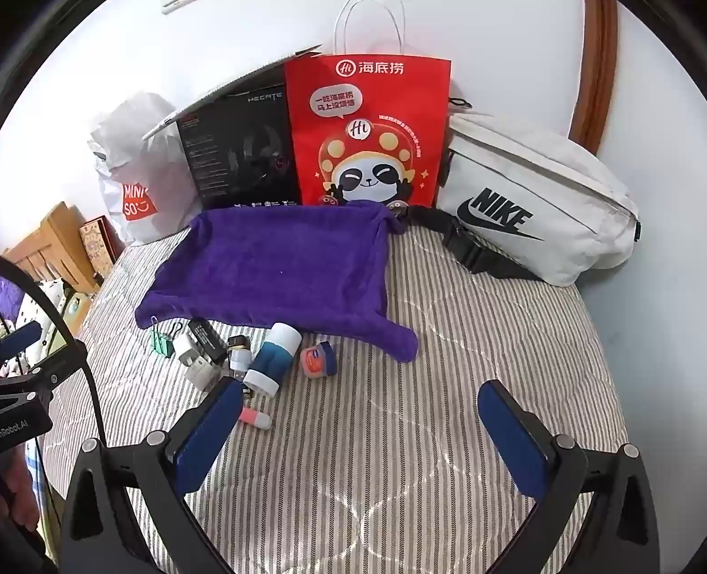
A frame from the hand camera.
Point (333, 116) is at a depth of 348 mm.
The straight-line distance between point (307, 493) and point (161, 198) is 510 mm.
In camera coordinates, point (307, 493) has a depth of 197 mm.
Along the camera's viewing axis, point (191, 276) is 384 mm out.
